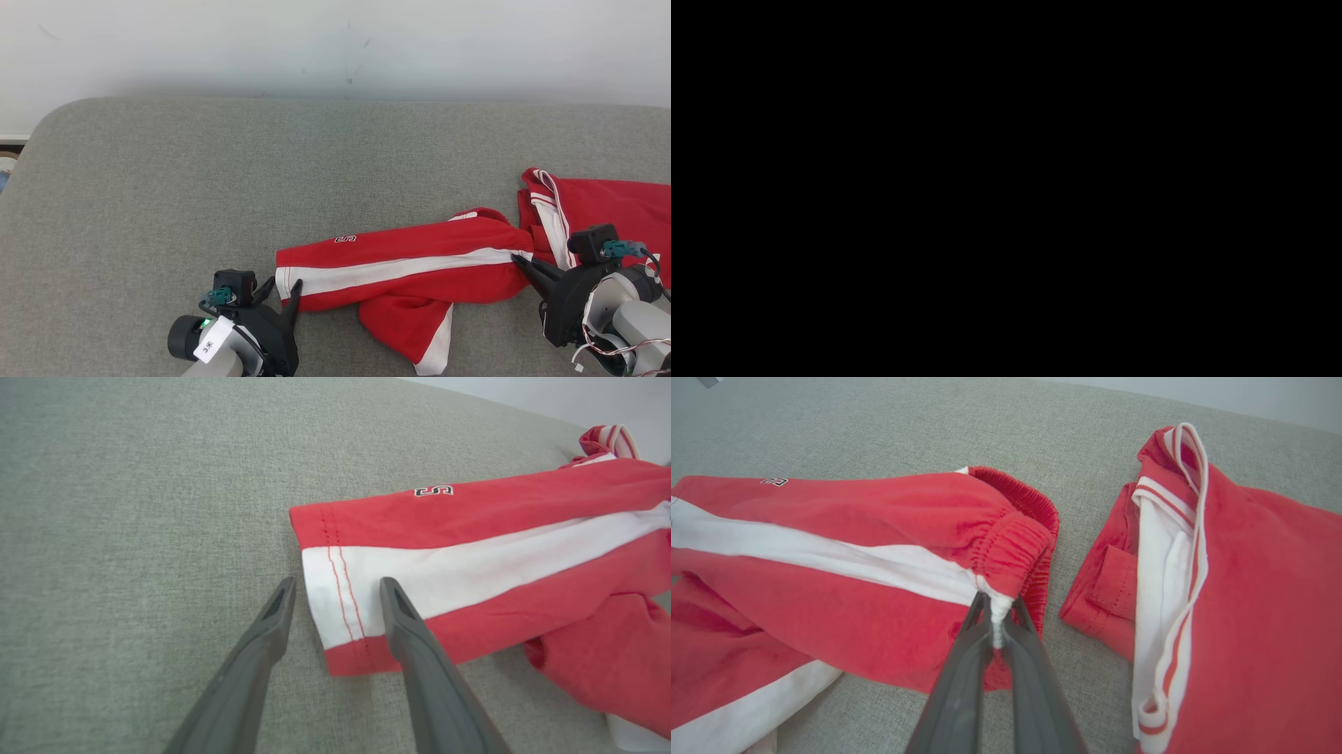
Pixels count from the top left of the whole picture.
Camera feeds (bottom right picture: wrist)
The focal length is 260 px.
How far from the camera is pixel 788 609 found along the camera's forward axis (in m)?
0.115

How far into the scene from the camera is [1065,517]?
6.39 inches

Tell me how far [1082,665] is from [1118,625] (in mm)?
26

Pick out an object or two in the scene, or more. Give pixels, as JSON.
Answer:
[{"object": "waistband", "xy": [1012, 538]}]

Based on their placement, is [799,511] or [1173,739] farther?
[799,511]

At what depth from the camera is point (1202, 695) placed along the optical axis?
9.2cm

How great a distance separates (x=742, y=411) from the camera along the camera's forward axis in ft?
0.958

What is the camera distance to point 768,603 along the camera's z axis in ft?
0.383

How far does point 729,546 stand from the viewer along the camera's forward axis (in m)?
0.130

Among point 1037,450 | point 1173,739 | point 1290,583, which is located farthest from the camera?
point 1037,450

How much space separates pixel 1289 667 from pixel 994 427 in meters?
0.233

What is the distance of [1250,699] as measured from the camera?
0.296ft

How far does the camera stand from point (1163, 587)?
0.115 m

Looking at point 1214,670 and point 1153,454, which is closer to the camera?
point 1214,670

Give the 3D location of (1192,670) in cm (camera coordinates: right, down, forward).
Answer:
(7.2, 4.1, 9.6)

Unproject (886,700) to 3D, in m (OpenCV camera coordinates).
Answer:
(-0.060, 0.069, 0.128)

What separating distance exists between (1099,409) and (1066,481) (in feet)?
0.346

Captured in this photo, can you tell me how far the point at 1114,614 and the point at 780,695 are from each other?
16.2 centimetres
